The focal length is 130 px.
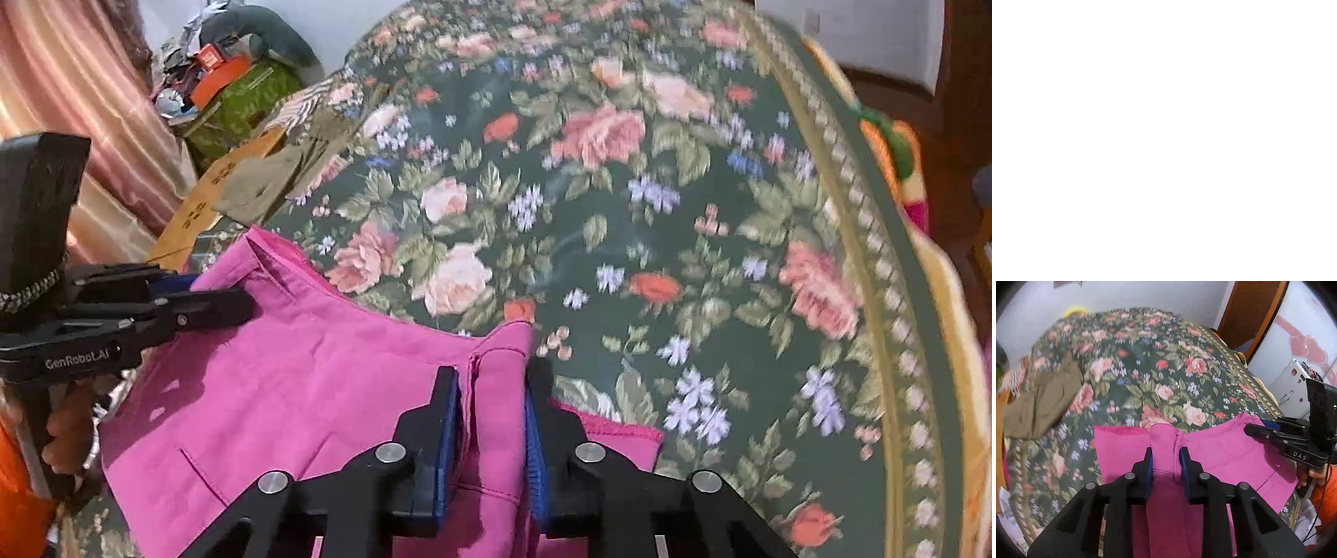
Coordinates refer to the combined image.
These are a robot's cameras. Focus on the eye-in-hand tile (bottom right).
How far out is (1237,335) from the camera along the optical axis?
154.6cm

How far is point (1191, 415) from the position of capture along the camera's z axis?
22.2 cm

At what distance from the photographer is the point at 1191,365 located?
0.905 ft

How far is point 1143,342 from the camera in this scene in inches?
10.67

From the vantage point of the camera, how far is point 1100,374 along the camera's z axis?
213mm

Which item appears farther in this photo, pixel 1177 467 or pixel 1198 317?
pixel 1198 317

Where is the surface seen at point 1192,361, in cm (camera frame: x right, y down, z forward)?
(5.8, -13.0, 28.1)

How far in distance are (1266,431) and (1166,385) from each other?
0.19m

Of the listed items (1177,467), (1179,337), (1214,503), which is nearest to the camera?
(1214,503)

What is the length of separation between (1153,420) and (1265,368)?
4.571 feet

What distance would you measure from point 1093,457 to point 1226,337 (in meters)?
2.40

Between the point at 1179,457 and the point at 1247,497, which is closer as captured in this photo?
the point at 1247,497

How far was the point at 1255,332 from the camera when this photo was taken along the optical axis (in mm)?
1263

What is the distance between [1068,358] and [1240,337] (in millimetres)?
2188

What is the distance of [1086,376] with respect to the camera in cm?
22.1

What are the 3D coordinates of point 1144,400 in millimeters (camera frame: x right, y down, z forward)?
(-37, -28, 207)

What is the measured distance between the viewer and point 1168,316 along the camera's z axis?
1.368 feet
